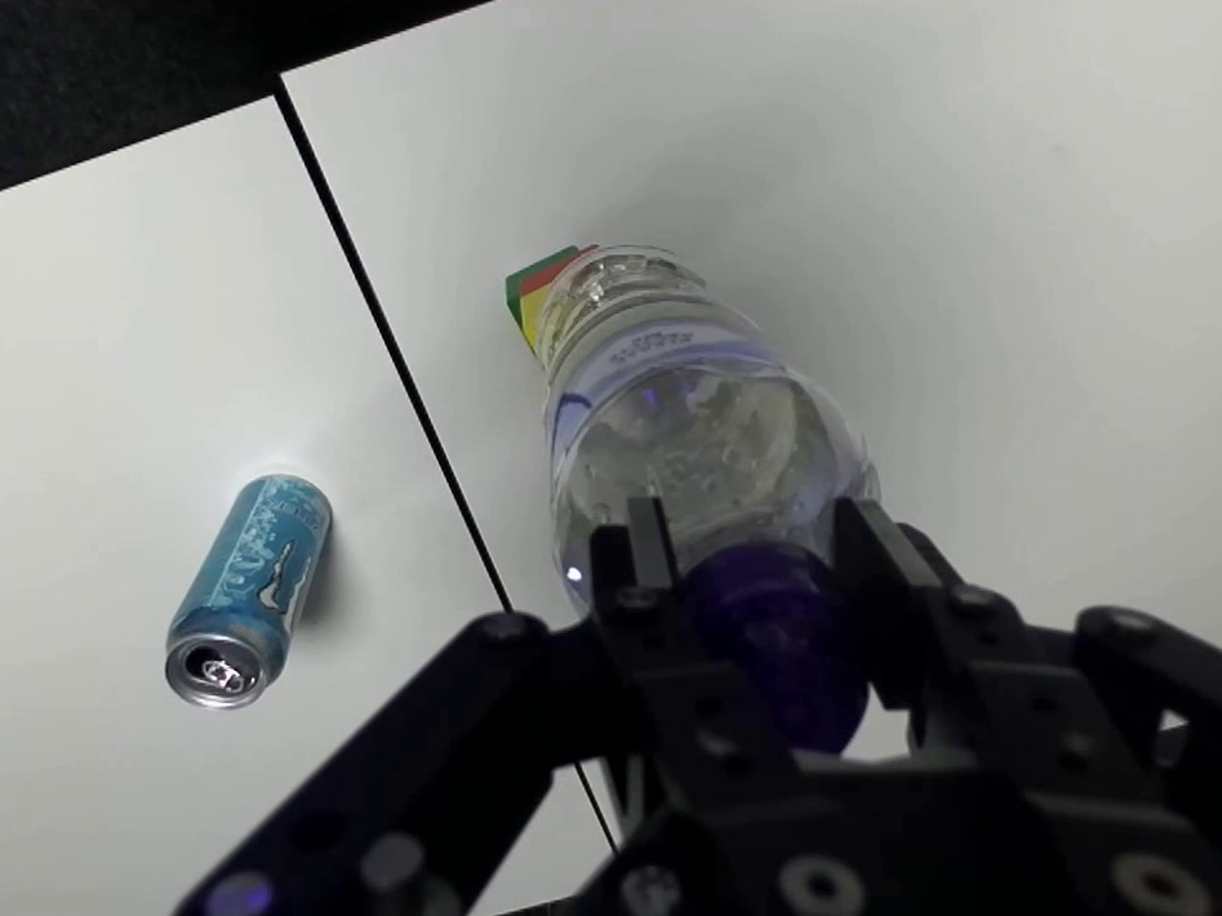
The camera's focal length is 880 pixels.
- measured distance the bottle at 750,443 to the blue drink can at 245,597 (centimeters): 39
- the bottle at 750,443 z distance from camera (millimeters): 184
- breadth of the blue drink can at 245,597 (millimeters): 59
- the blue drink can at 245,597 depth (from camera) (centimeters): 49
